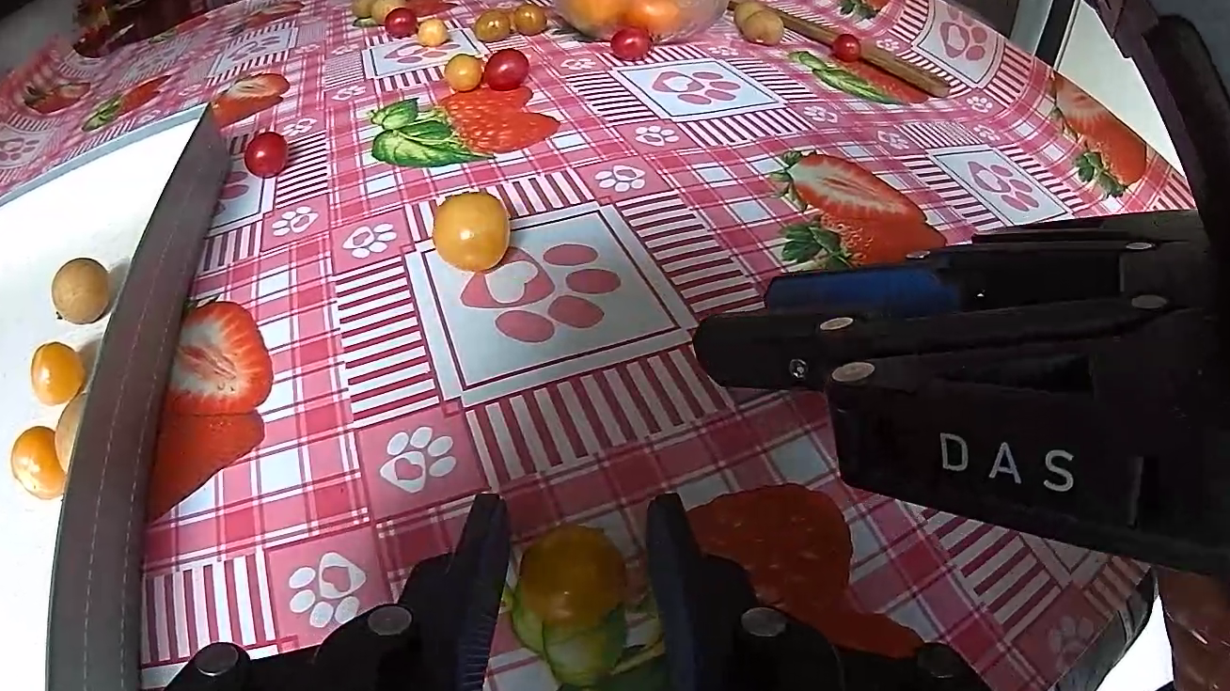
Judging by the image, how wide do you think the round yellow tomato at pixel [469, 230] is (cm)? 2.4
Estimate depth: the round yellow tomato at pixel [469, 230]. I need it in cm. 17.0
